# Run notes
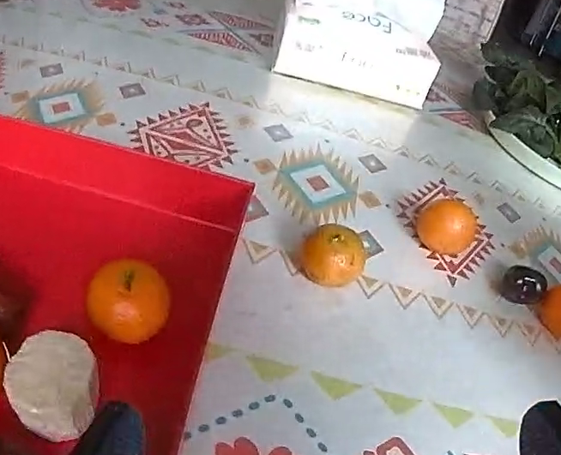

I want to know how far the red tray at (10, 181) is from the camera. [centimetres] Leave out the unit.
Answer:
26.8
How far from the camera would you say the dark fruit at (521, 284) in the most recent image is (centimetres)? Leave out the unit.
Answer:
29.0
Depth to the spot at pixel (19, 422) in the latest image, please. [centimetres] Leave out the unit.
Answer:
17.6
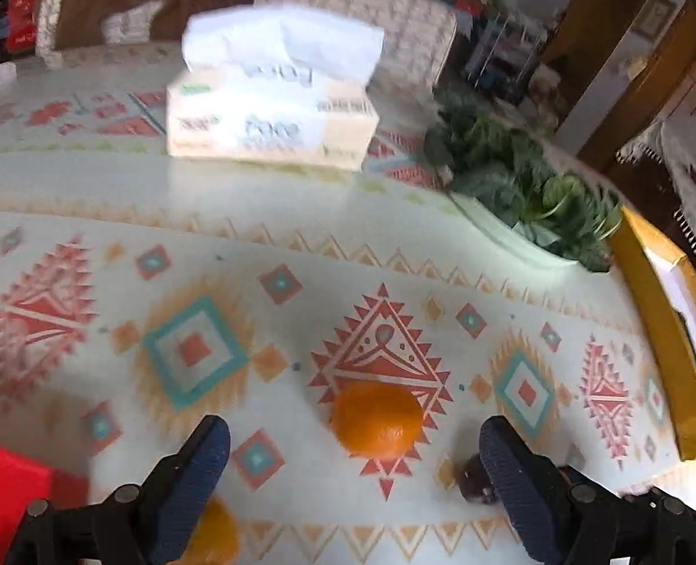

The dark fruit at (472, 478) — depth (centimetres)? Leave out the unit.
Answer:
13.0
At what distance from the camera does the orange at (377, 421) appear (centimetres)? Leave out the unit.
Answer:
11.8
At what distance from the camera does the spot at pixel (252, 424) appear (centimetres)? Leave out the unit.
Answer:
13.5
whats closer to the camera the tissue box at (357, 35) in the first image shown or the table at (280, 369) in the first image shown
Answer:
table
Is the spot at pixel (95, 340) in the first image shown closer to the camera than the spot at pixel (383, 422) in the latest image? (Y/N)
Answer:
N
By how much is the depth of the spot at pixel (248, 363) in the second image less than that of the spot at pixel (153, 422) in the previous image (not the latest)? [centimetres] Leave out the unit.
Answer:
4.3
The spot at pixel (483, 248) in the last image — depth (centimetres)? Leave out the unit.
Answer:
24.9
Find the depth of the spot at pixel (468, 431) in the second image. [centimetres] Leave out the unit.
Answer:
15.9
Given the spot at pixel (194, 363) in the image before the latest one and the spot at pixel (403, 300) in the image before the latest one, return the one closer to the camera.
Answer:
spot at pixel (194, 363) in the image before the latest one
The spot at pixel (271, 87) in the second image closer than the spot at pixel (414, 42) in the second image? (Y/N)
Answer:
Y
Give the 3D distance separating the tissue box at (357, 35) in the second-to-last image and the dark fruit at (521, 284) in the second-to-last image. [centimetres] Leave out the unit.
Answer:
24.2
